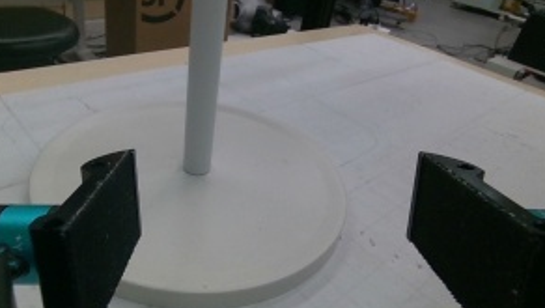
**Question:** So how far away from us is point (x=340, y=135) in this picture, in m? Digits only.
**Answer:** 0.384

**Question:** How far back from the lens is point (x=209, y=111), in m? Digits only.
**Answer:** 0.250

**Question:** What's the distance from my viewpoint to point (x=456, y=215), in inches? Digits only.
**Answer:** 3.7

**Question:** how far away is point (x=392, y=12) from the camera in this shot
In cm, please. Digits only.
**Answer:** 380.2

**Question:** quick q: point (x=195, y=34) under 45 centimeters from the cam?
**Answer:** Yes.

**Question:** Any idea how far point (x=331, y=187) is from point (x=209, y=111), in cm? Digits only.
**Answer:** 10.3

